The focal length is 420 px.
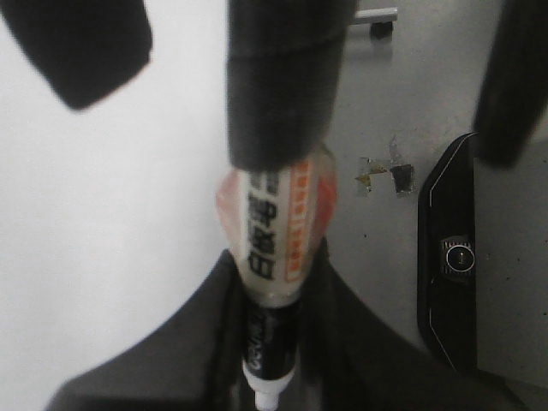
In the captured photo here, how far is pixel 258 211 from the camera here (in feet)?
0.28

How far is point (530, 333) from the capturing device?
58.6 cm

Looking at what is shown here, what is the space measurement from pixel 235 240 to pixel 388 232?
95.5 centimetres

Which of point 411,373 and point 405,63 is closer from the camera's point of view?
point 411,373

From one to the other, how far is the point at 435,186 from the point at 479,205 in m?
0.13

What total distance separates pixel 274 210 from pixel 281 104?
24 millimetres

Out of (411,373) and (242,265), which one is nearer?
(411,373)

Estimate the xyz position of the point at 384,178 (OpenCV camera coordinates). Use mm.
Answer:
(268, -20, 1030)

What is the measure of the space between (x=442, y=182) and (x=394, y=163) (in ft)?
0.54

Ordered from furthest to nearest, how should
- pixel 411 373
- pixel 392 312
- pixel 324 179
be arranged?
pixel 392 312
pixel 324 179
pixel 411 373

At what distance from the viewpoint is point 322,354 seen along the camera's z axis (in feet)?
0.25

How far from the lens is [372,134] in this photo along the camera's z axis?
105.8 centimetres

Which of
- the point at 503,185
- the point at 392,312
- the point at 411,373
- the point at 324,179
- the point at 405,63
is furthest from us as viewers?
the point at 405,63

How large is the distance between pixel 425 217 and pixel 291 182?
921 millimetres

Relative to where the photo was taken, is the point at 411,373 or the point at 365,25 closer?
the point at 411,373

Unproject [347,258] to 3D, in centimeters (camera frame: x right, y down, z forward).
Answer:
(17.6, 17.4, 102.0)

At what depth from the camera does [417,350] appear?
0.251 feet

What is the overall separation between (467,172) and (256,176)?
84.5cm

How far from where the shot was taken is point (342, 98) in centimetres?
109.7

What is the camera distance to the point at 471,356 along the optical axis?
78.8 cm

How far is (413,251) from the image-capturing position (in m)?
0.98

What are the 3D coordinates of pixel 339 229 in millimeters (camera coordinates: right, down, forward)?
(160, 107, 1039)

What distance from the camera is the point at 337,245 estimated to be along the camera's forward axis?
1.03 metres
